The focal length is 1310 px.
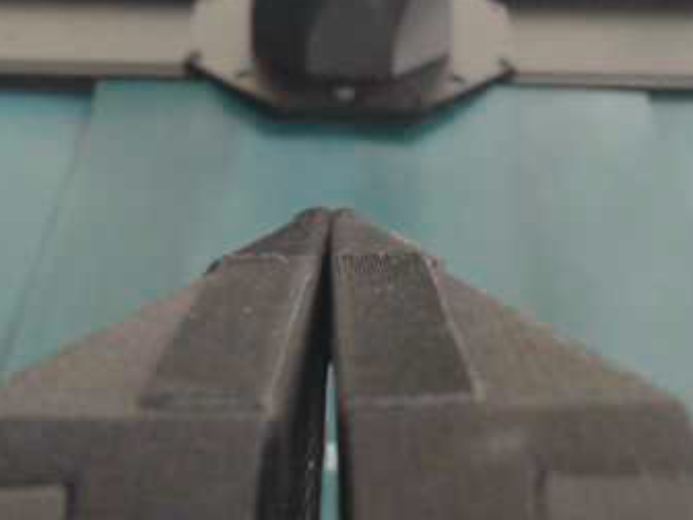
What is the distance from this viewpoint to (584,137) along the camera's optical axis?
2.451 feet

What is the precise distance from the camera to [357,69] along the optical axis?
0.743 meters

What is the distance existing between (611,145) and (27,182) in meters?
0.324

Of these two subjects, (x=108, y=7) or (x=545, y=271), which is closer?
(x=545, y=271)

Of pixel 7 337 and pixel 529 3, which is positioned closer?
pixel 7 337

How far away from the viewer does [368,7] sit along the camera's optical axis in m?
0.717

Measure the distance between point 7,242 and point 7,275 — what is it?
3.0 cm

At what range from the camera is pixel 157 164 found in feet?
2.347

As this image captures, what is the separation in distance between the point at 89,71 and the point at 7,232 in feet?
0.538

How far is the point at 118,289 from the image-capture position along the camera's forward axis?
2.034ft

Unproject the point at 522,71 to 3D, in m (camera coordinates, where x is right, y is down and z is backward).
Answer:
(0.109, -0.116, -0.802)

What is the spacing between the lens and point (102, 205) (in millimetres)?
681

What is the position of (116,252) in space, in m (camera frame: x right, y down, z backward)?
(-0.113, -0.004, -0.645)

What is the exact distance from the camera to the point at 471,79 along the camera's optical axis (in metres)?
0.770

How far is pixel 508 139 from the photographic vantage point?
0.743 metres

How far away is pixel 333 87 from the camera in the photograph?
758 mm

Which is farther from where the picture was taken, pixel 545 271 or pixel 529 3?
pixel 529 3

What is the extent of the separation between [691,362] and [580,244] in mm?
97

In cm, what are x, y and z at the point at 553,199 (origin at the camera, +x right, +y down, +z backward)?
(11.0, -3.2, -69.2)

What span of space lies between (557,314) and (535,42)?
0.297 meters

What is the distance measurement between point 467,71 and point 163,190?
8.00 inches
